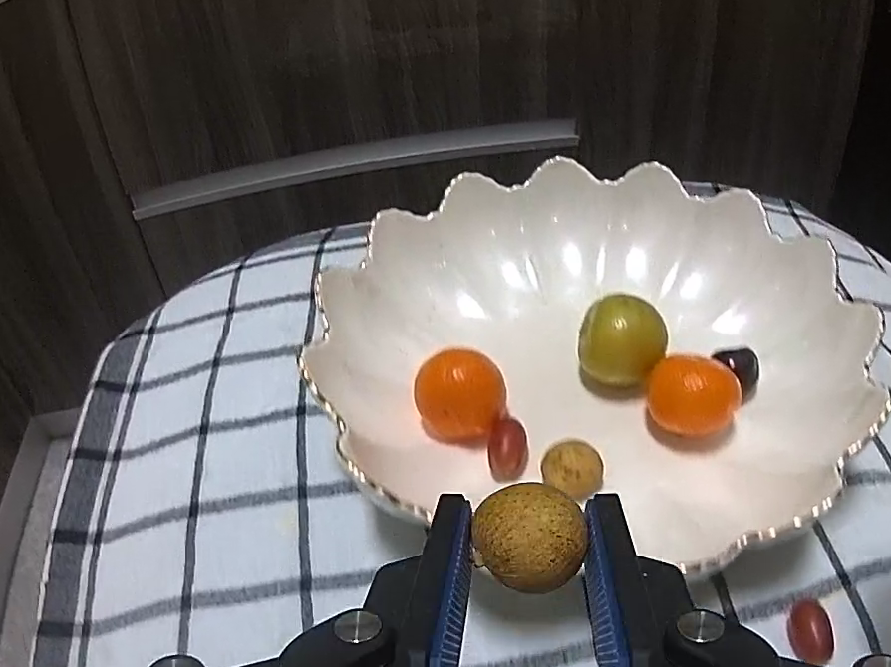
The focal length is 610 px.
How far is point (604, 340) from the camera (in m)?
0.30
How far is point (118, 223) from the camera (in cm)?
65.4
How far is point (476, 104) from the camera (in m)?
0.68
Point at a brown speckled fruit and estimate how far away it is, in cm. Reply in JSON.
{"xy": [528, 538], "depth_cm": 10.8}
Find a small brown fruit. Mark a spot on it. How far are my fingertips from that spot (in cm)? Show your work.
Where the fingertips would meet: pixel (526, 518), depth ≈ 13.1 cm
Small brown fruit: pixel (571, 465), depth ≈ 26.5 cm
Forward = object depth - fingertip depth = 26.5 - 13.1 = 13.4 cm
Right of the fingertips ≈ 2.0 cm
Down from the fingertips ≈ 1.2 cm
Straight-line distance = √(forward² + right² + down²) = √(13.4² + 2.0² + 1.2²) = 13.6 cm
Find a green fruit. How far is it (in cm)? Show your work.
Location: (623, 340)
Edges: (614, 392), (630, 294)
Span in the image = √((630 - 614)² + (392 - 294)²) = 99 px
True span ≈ 5.0 cm
Distance = focal length · true span / span in the image = 610 · 5.0 / 99 = 30.8 cm
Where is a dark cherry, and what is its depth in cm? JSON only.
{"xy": [737, 367], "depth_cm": 30.4}
